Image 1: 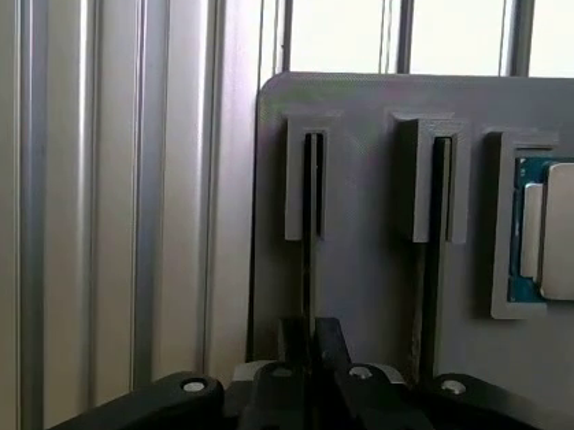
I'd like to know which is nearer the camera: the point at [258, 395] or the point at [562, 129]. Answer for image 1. The point at [258, 395].
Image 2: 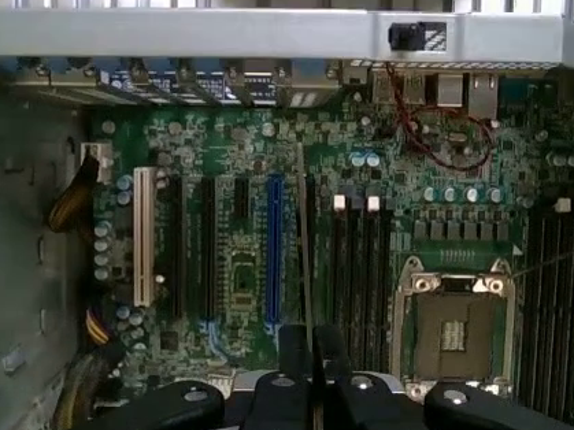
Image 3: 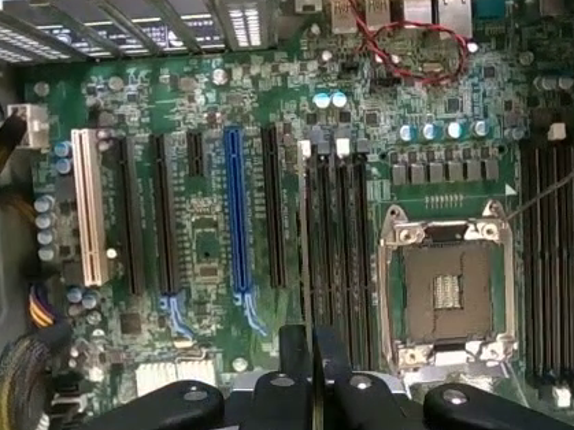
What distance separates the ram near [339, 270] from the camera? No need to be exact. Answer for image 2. 34 cm.
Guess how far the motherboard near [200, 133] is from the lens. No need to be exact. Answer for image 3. 29 cm.
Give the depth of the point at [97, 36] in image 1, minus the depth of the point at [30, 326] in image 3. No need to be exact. -13 cm.
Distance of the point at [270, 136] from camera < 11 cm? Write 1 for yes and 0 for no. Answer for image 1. 0
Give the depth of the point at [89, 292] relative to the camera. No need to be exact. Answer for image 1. 19 cm.
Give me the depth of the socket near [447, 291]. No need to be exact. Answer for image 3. 31 cm.
